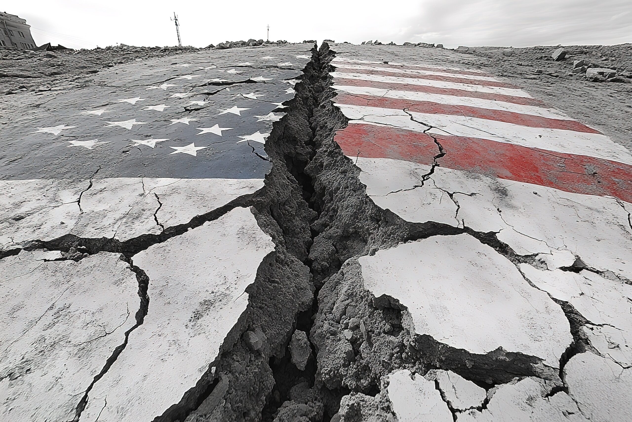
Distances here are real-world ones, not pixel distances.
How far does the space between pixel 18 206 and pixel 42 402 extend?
1135mm

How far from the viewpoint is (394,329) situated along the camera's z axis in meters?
1.03

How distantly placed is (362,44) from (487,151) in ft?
22.9

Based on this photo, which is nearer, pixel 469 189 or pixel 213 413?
pixel 213 413

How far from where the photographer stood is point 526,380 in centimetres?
84

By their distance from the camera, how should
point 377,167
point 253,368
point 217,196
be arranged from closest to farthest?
point 253,368 → point 217,196 → point 377,167

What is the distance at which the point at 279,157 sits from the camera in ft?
6.98

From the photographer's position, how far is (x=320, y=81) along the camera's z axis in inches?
157

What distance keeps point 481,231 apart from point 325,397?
3.24 feet

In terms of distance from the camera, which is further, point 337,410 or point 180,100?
point 180,100

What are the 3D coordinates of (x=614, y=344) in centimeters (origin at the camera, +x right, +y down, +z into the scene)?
(90, 40, 91)

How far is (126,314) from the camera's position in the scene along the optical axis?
0.98m

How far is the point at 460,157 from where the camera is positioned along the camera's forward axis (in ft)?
6.72

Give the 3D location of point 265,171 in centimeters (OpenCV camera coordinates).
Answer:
(-29, -23, 176)

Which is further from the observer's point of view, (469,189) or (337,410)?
(469,189)

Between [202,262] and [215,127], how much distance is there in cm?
151

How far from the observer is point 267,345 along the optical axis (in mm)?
1021

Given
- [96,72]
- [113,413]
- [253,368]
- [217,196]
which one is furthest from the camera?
[96,72]

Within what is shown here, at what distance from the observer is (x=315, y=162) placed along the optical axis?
2.17 meters

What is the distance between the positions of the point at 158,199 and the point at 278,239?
65 cm

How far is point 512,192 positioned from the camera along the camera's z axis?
169cm

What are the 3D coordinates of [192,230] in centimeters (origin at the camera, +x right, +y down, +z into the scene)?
(-54, 9, 133)

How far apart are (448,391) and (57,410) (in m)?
1.02
